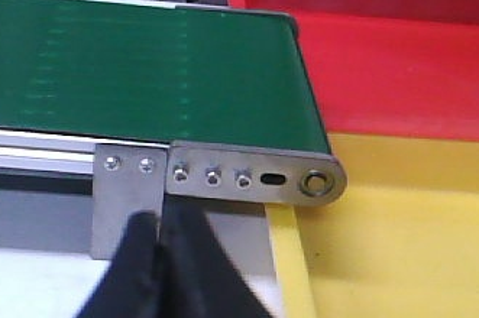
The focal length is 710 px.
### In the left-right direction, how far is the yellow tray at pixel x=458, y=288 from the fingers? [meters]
For the yellow tray at pixel x=458, y=288: 0.143 m right.

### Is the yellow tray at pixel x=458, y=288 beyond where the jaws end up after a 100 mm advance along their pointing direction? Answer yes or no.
Yes

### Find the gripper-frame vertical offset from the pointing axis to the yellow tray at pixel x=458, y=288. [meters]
The gripper's vertical error to the yellow tray at pixel x=458, y=288, expressed in its own frame, is 0.149 m down.

